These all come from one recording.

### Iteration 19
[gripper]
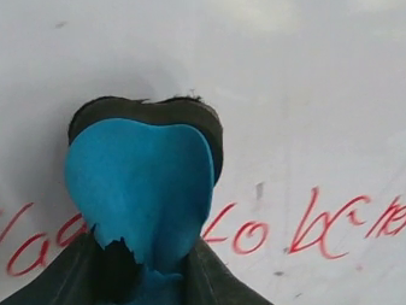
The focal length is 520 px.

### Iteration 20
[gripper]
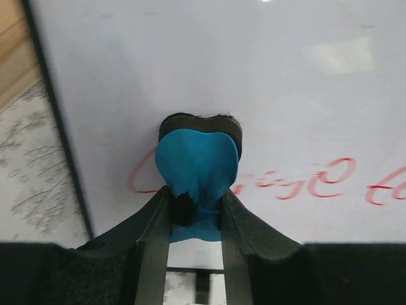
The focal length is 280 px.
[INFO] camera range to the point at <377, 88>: 113 millimeters
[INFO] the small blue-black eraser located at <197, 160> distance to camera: 119 millimeters
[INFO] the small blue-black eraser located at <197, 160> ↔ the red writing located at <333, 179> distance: 78 millimeters
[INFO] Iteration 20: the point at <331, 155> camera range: 136 millimeters
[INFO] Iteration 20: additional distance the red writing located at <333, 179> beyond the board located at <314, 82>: 38 millimeters
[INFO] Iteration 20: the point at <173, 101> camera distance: 113 millimeters
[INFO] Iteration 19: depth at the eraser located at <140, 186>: 108 millimeters
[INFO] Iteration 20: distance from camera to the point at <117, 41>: 97 millimeters
